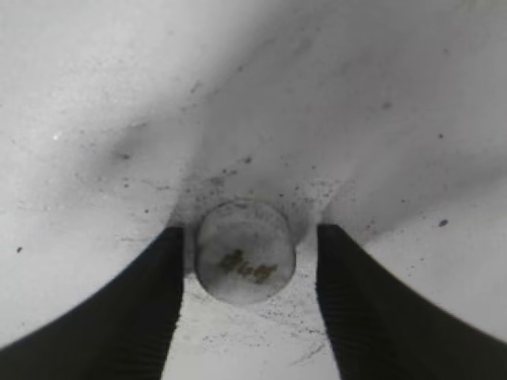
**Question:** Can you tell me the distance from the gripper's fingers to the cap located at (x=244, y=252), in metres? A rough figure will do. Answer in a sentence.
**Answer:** The cap located at (x=244, y=252) lies roughly 0.02 metres from the fingertips.

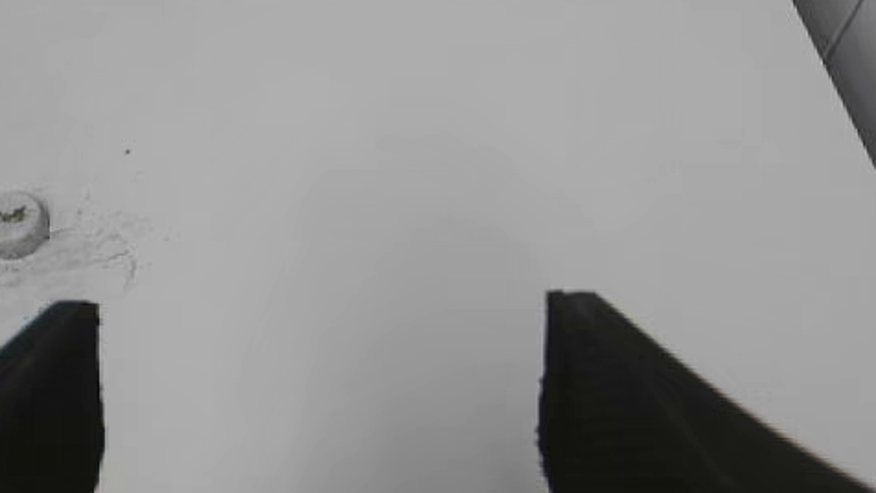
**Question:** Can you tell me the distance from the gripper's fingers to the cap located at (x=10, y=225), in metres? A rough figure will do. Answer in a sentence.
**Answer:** The cap located at (x=10, y=225) lies roughly 0.31 metres from the fingertips.

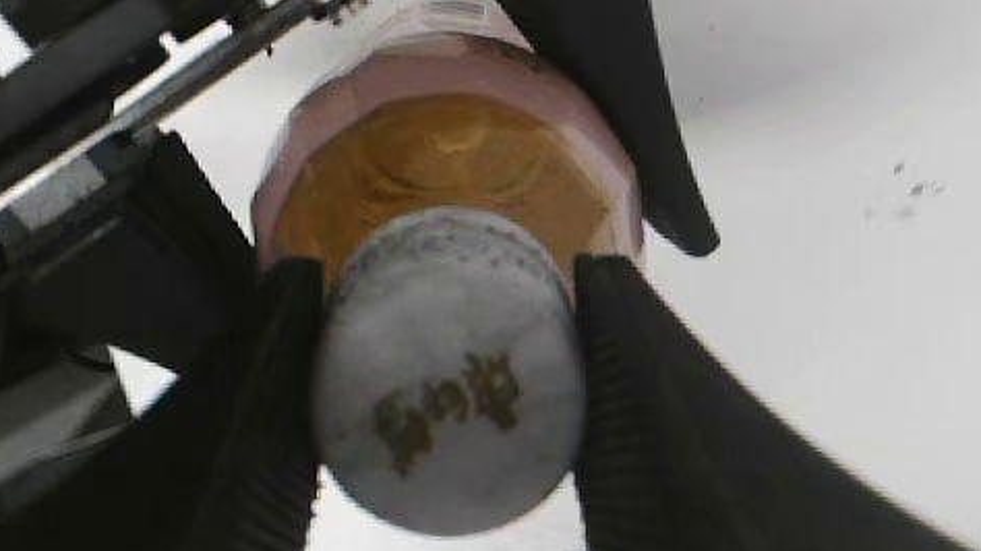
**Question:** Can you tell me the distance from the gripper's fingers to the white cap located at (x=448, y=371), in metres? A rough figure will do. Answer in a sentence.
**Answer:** The white cap located at (x=448, y=371) lies roughly 0.02 metres from the fingertips.

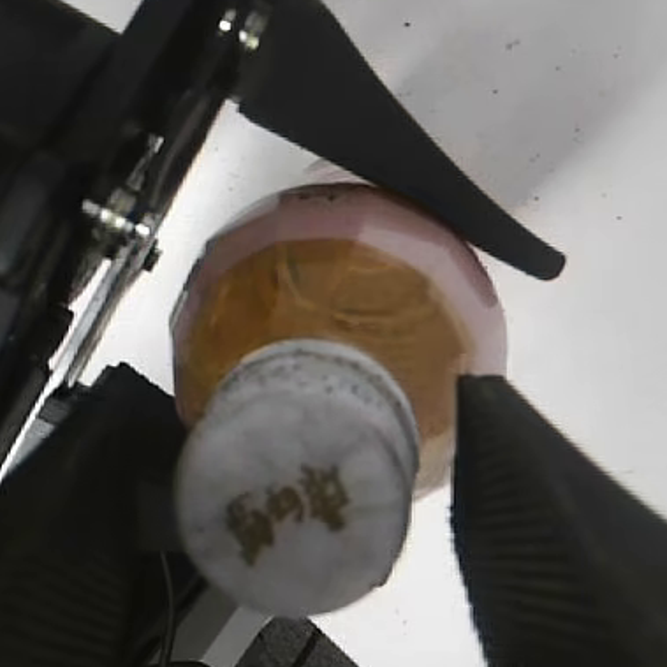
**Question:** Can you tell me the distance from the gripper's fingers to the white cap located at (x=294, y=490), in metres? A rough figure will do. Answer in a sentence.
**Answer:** The white cap located at (x=294, y=490) lies roughly 0.02 metres from the fingertips.

